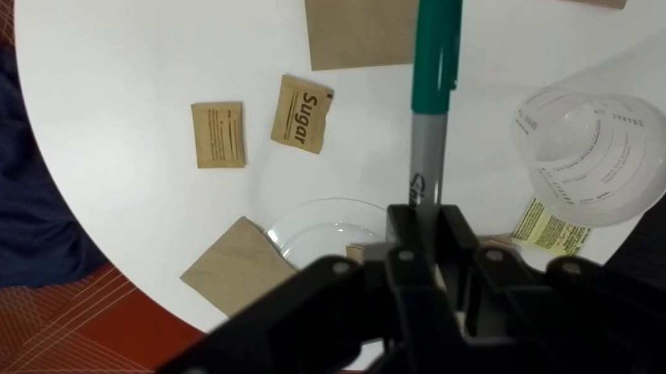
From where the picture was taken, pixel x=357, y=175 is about 0.437 meters away.
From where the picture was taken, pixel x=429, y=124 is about 0.151 meters away.
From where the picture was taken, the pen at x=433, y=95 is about 0.148 meters away.
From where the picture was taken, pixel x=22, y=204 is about 0.743 meters away.
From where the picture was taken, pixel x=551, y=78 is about 0.389 meters away.
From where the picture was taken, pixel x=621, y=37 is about 0.373 meters away.
